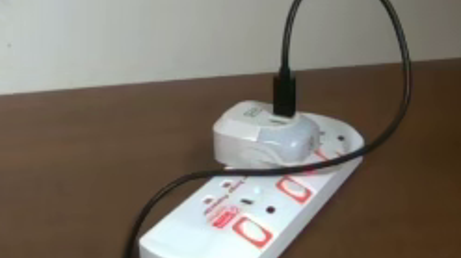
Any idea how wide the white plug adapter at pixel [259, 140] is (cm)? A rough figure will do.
4
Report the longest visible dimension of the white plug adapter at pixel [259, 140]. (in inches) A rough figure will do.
3
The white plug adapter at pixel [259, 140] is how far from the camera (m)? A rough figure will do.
0.39
